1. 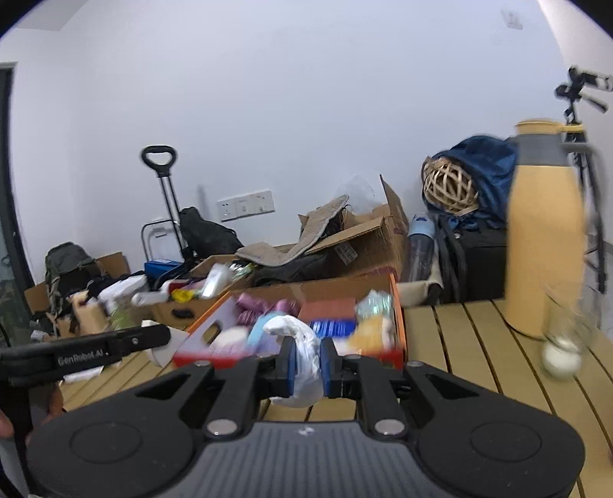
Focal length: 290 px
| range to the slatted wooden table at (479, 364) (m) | 0.319 |
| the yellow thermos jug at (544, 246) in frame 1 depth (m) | 0.276 |
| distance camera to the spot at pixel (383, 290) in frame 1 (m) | 0.498 |
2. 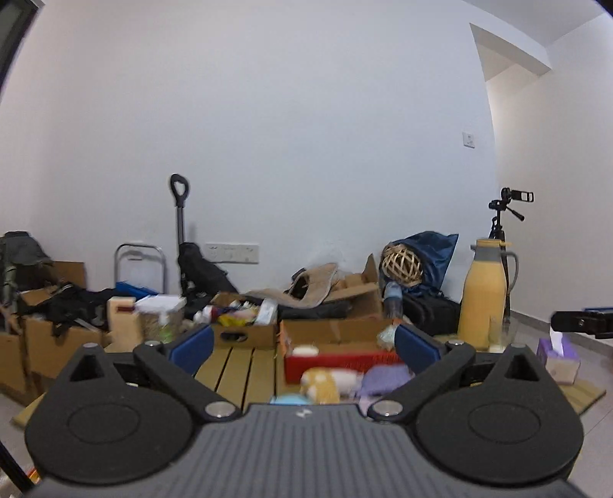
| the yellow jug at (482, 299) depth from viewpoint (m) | 0.671 |
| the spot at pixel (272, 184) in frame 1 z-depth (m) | 1.076 |
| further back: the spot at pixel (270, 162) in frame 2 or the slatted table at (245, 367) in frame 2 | spot at pixel (270, 162) in frame 2 |
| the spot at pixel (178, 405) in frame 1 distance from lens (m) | 0.062 |
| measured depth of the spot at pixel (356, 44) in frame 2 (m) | 1.279 |
